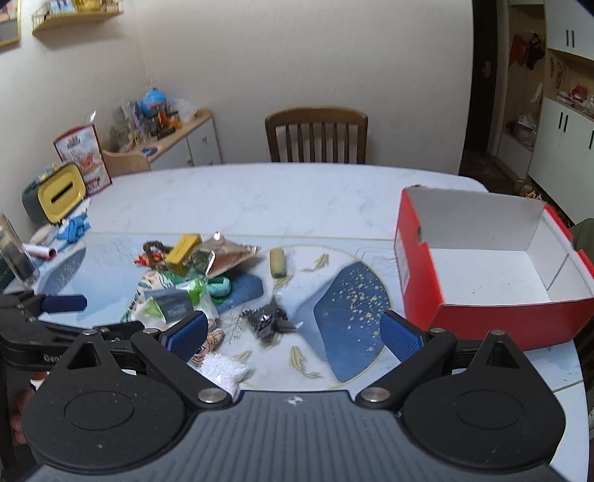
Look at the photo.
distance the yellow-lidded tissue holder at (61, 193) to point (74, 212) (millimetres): 75
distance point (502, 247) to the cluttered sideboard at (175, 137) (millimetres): 1130
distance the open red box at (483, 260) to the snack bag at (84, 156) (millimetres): 1060
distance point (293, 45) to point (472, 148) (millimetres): 2568
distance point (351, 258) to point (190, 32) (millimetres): 1322
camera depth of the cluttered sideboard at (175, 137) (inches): 38.9
